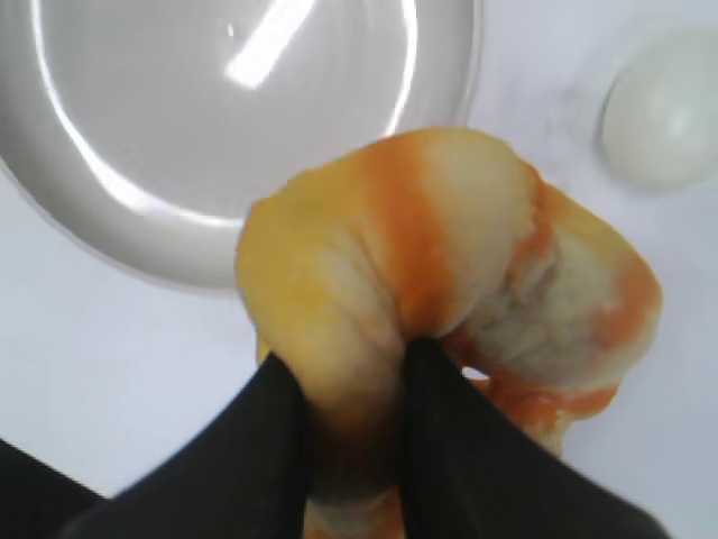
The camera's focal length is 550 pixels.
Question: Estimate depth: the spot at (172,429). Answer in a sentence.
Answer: In this image, the depth of the spot at (172,429) is roughly 287 millimeters.

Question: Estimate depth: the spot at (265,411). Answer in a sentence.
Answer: In this image, the depth of the spot at (265,411) is roughly 82 millimeters.

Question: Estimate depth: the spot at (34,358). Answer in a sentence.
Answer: In this image, the depth of the spot at (34,358) is roughly 285 millimeters.

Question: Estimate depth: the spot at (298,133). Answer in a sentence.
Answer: In this image, the depth of the spot at (298,133) is roughly 233 millimeters.

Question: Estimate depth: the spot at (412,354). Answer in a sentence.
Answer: In this image, the depth of the spot at (412,354) is roughly 99 millimeters.

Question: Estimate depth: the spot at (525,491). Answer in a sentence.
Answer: In this image, the depth of the spot at (525,491) is roughly 62 millimeters.

